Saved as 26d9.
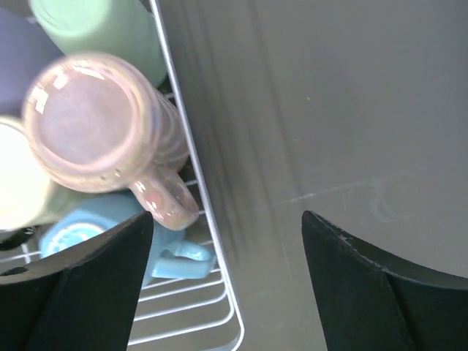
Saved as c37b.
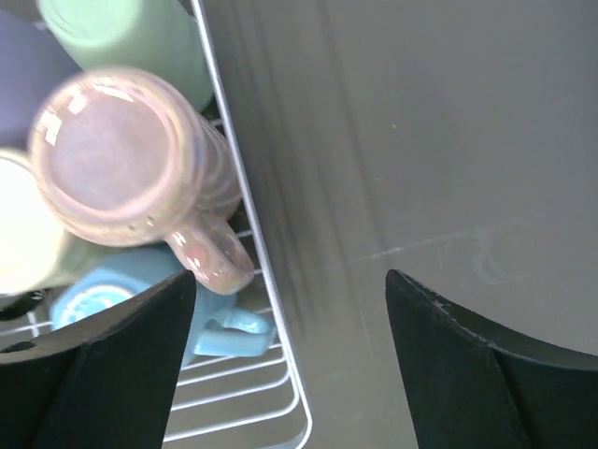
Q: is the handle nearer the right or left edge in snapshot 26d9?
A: left
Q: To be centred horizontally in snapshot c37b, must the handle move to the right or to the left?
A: right
